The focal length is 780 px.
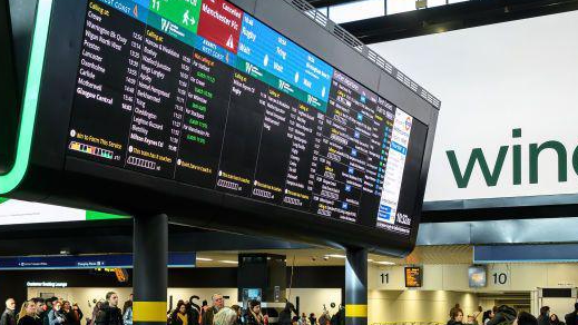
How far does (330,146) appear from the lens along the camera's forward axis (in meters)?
7.96

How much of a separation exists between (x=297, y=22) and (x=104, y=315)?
682cm

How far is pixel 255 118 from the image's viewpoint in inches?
260

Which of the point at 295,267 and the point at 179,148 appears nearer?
the point at 179,148

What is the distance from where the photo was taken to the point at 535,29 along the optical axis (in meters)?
17.3

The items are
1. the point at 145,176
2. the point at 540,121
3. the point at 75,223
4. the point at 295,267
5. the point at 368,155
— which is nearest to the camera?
the point at 145,176

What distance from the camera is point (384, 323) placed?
1207 inches

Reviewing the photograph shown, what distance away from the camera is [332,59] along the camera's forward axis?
7.82 meters

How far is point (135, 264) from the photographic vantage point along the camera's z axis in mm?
5917

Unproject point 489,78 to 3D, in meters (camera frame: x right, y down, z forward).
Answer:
(4.38, -1.82, 17.59)

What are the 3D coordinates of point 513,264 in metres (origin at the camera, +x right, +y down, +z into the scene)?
(7.57, 3.47, 26.58)

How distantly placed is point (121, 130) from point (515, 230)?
45.1 feet

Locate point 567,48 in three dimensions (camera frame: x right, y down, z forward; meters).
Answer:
(5.78, -2.35, 16.87)

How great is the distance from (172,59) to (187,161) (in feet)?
2.51

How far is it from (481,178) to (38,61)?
14174 millimetres

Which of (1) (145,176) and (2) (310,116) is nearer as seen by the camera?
(1) (145,176)

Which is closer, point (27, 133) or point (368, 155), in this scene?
point (27, 133)

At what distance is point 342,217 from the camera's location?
8.44 metres

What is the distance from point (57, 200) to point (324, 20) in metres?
3.65

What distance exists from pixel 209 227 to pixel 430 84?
1229 cm

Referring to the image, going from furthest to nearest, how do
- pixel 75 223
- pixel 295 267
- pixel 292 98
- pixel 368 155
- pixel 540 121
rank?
1. pixel 295 267
2. pixel 75 223
3. pixel 540 121
4. pixel 368 155
5. pixel 292 98

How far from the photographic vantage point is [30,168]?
14.7ft

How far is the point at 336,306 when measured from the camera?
103ft
